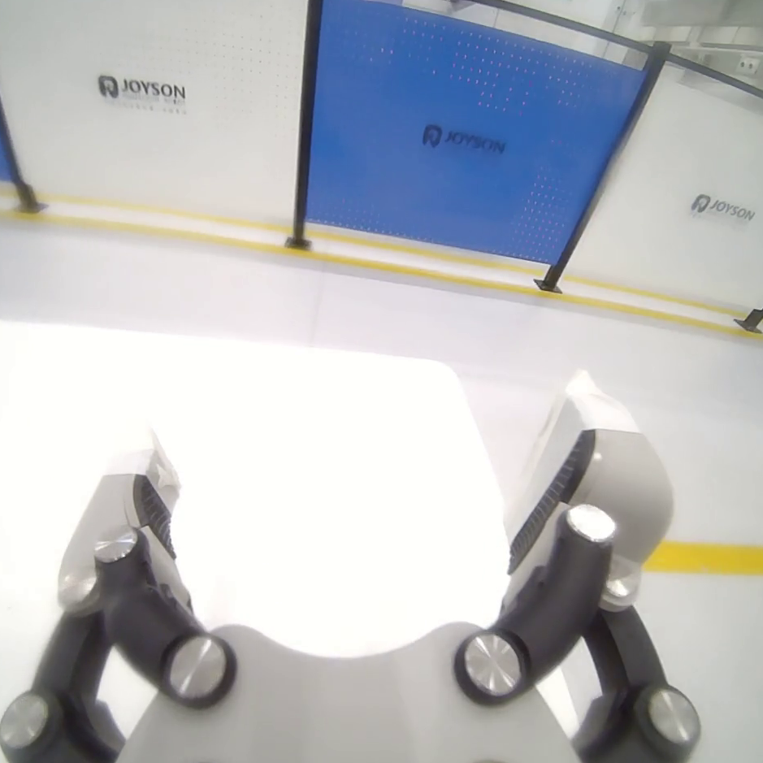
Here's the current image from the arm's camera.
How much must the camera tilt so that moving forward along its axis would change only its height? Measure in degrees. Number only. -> 50
